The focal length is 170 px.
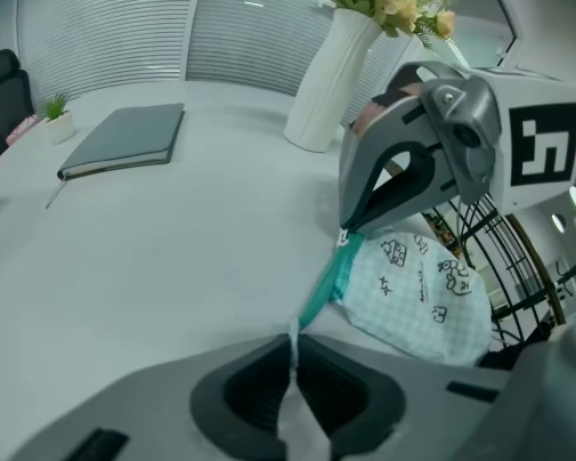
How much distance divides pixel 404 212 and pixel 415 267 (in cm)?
5.3

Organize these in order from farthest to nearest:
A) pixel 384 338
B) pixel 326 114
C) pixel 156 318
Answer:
pixel 326 114 > pixel 384 338 > pixel 156 318

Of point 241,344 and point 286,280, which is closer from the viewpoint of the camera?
point 241,344

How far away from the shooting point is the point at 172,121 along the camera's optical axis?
22.3 cm

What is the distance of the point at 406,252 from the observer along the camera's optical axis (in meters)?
0.14

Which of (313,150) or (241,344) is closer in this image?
(241,344)

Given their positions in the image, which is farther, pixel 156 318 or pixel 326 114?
pixel 326 114

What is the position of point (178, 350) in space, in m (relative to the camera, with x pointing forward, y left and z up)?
(0.077, 0.066, -0.069)

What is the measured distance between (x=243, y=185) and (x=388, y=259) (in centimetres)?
16.4

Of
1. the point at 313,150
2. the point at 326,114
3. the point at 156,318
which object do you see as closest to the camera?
the point at 156,318

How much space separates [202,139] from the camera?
230 mm

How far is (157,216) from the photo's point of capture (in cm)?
13.1

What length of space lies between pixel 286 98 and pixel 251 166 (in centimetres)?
59.9

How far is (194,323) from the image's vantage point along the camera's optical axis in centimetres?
9.0

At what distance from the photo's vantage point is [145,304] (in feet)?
0.28

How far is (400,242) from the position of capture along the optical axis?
14.6 cm

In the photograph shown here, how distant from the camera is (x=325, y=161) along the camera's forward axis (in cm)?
29.0

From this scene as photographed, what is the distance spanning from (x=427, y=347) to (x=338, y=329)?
0.264 ft

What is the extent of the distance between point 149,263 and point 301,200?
6.25 inches

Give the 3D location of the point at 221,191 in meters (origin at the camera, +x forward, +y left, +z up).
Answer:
(0.171, 0.068, 0.041)

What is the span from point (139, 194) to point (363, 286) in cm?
21.9

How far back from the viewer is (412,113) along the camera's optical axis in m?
0.08

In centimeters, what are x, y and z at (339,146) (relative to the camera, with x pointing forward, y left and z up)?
(37.6, -11.7, 19.7)
